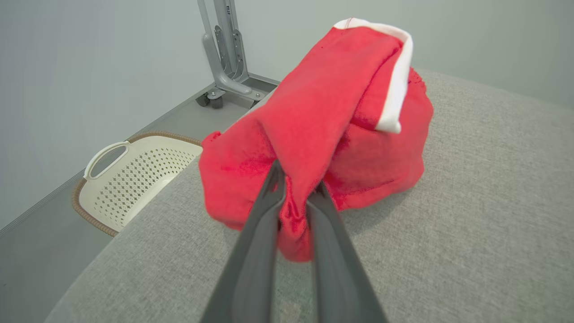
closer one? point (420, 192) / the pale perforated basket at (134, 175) Point (420, 192)
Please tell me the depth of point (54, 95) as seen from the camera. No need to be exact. Approximately 474mm
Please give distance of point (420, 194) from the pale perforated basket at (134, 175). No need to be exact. Approximately 651mm
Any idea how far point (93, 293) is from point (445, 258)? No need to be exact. Approximately 226mm
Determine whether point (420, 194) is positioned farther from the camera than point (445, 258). Yes
